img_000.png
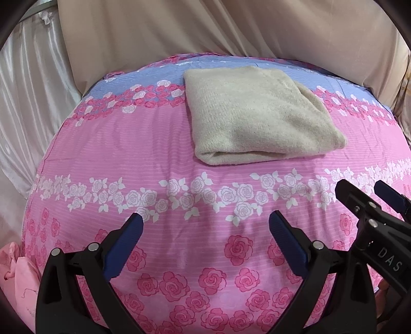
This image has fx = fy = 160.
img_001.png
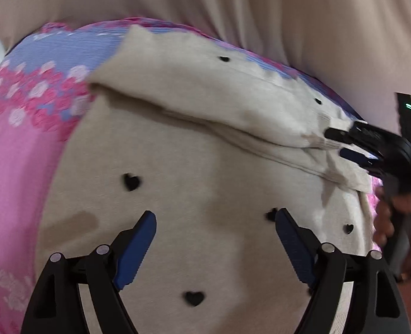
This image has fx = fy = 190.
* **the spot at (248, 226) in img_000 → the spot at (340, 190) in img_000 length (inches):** 5.0
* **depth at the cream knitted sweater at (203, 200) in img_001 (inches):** 6.8
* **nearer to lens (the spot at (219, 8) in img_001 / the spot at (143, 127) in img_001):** spot at (143, 127) in img_001
